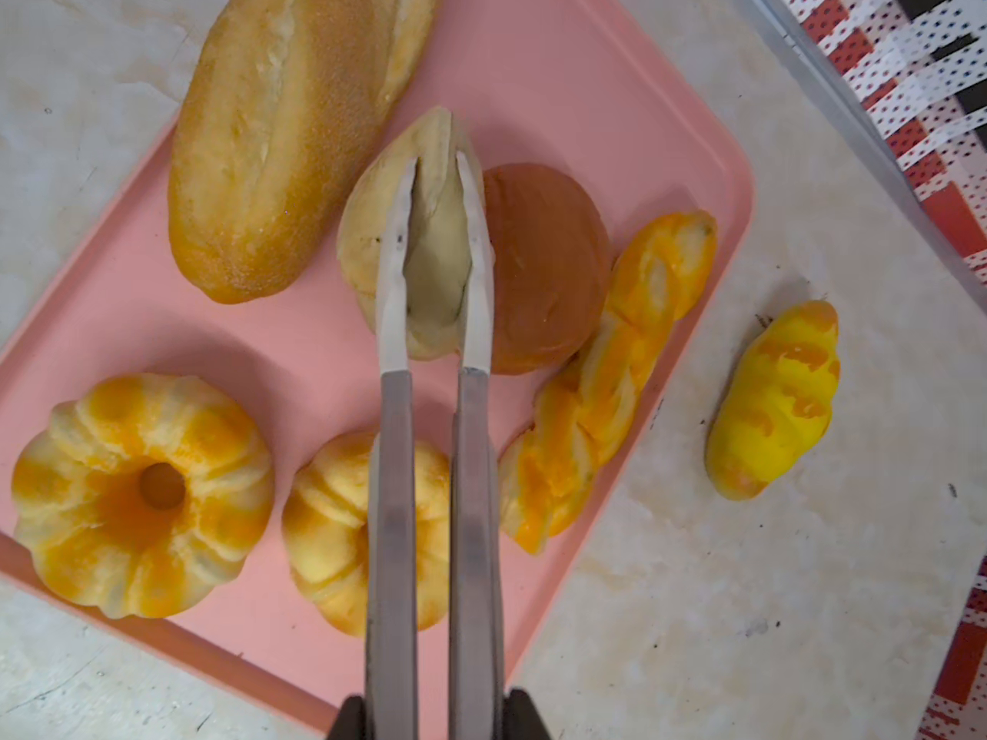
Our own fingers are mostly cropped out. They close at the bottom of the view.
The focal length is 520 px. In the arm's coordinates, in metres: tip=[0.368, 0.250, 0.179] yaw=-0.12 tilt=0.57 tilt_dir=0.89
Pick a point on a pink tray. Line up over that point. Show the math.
Pink tray: pixel (563, 88)
Going straight down, the gripper lands at: (421, 730)
Offset right in the image ≈ 0.132 m
Offset up in the image ≈ 0.227 m
Image right, in the arm's axes = (cos(yaw), sin(yaw)) = (cos(-0.12), sin(-0.12)) = (0.993, -0.120)
Image up, in the arm's axes = (-sin(yaw), cos(yaw)) = (0.120, 0.993)
Move = offset right * image right + offset up * image up = 0.132 * (0.993, -0.120) + 0.227 * (0.120, 0.993) = (0.158, 0.210) m
New position = tip + move = (0.368, 0.250) + (0.158, 0.210) = (0.526, 0.460) m
Length of the move = sqrt(0.158^2 + 0.210^2) = 0.263 m
Lined up before the move (within 0.02 m)? 0.263 >= 0.02, so no
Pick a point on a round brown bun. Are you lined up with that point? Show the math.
Round brown bun: pixel (547, 232)
Going straight down, the gripper lands at: (421, 730)
Offset right in the image ≈ 0.095 m
Offset up in the image ≈ 0.135 m
Image right, in the arm's axes = (cos(yaw), sin(yaw)) = (cos(-0.12), sin(-0.12)) = (0.993, -0.120)
Image up, in the arm's axes = (-sin(yaw), cos(yaw)) = (0.120, 0.993)
Move = offset right * image right + offset up * image up = 0.095 * (0.993, -0.120) + 0.135 * (0.120, 0.993) = (0.111, 0.123) m
New position = tip + move = (0.368, 0.250) + (0.111, 0.123) = (0.479, 0.373) m
Length of the move = sqrt(0.111^2 + 0.123^2) = 0.166 m
Lined up (within 0.02 m)? 0.166 >= 0.02, so no
